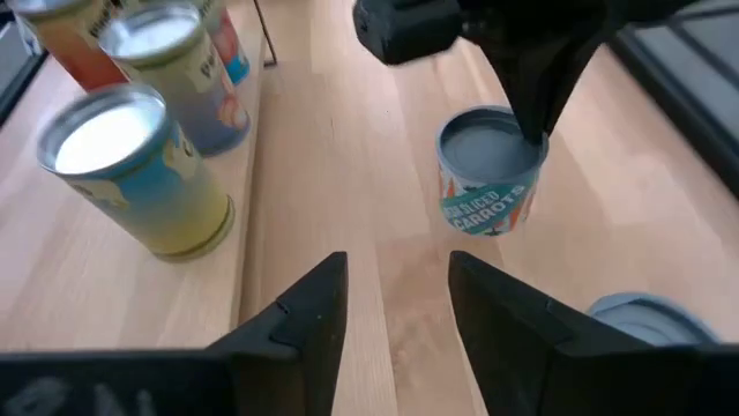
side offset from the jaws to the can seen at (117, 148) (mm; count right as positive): -144
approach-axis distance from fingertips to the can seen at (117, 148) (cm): 9.6
